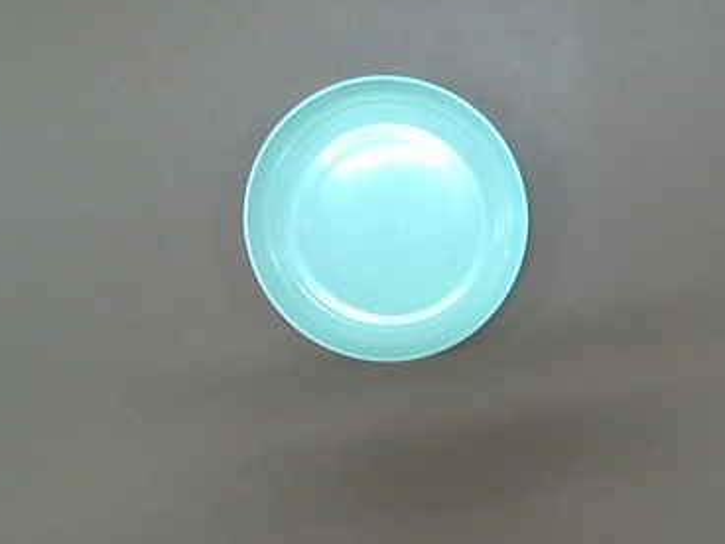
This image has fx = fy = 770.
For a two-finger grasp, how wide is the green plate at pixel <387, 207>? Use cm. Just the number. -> 19.6
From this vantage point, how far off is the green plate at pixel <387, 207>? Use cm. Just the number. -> 54.6
